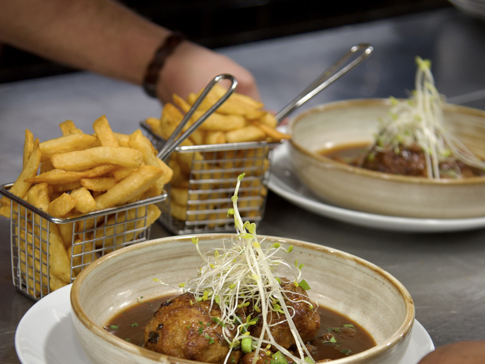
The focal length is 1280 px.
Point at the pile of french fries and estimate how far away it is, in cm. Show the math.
Position in the image: (80, 194)
Opposite edges: (25, 284), (141, 133)
Size in pixels = √((141 − 25)² + (284 − 133)²) = 190 px
Actual size ≈ 13.7 cm
Depth = focal length × actual size / size in pixels = 1280 × 13.7 / 190 = 92.3 cm
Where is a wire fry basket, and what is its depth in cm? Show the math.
Position in the image: (82, 234)
Opposite edges: (10, 254), (165, 197)
Size in pixels = √((165 − 10)² + (254 − 197)²) = 165 px
Actual size ≈ 12.1 cm
Depth = focal length × actual size / size in pixels = 1280 × 12.1 / 165 = 93.9 cm
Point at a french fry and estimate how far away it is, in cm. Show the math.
Position in the image: (97, 158)
Opposite edges: (53, 161), (143, 156)
Size in pixels = √((143 − 53)² + (161 − 156)²) = 90 px
Actual size ≈ 6.4 cm
Depth = focal length × actual size / size in pixels = 1280 × 6.4 / 90 = 91.0 cm
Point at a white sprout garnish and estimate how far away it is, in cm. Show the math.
Position in the image: (249, 287)
Opposite edges: (238, 177), (296, 363)
Size in pixels = √((296 − 238)² + (363 − 177)²) = 195 px
Actual size ≈ 12.7 cm
Depth = focal length × actual size / size in pixels = 1280 × 12.7 / 195 = 83.4 cm
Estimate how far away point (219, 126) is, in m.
1.034
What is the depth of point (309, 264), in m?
0.907
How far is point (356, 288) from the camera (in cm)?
88.8
